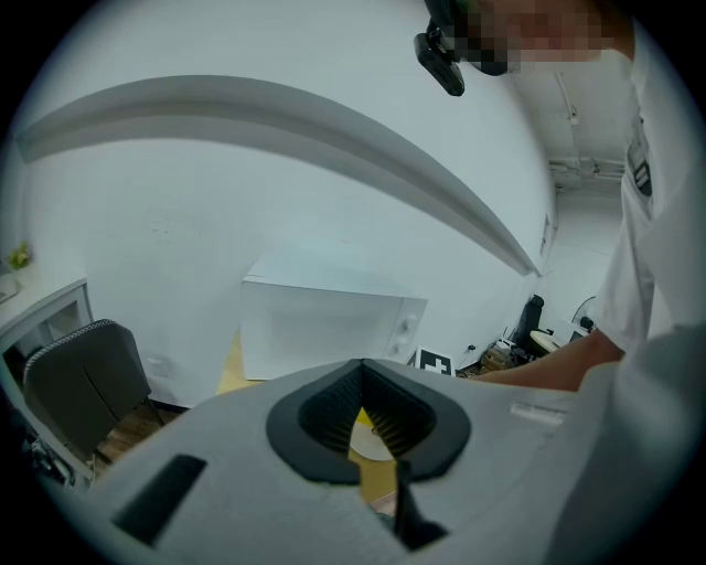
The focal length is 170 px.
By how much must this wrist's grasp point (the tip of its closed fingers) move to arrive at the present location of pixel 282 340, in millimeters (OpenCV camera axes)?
(-157, 70, 207)

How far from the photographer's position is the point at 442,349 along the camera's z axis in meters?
1.234

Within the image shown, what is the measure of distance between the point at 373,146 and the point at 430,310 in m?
0.949

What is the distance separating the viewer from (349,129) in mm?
491

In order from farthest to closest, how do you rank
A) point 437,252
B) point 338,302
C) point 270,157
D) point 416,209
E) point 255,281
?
1. point 437,252
2. point 416,209
3. point 270,157
4. point 338,302
5. point 255,281

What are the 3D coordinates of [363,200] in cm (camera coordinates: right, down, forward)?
(3.3, -32.8, 63.7)

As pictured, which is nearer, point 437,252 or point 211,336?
point 211,336

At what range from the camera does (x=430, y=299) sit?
0.966 meters

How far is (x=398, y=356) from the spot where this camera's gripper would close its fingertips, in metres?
0.429

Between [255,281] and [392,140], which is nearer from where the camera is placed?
[255,281]

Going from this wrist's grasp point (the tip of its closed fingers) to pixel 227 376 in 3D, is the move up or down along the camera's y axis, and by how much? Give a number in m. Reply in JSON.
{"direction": "down", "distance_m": 0.179}

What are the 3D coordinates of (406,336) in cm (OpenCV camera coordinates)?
(14.8, 16.0, 45.8)

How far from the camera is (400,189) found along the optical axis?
68.7cm

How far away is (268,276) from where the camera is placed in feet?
1.002

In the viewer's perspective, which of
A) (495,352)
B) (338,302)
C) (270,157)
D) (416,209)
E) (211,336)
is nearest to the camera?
(338,302)

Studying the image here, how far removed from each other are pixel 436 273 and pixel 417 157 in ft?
2.044

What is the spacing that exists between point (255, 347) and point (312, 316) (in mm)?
137

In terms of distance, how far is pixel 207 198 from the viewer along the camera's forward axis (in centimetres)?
41.8

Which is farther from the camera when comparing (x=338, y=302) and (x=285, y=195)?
(x=285, y=195)

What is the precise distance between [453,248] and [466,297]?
46.0cm

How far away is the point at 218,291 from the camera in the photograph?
0.515m

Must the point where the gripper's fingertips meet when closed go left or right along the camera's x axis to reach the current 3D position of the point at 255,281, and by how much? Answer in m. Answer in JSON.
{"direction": "left", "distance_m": 0.181}

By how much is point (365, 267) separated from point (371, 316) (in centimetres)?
36.6

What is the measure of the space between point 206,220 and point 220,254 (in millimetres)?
128

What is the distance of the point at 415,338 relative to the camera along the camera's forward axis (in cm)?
102.3

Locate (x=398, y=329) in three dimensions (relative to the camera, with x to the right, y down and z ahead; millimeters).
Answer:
(118, 132, 435)

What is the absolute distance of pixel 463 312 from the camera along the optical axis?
1197mm
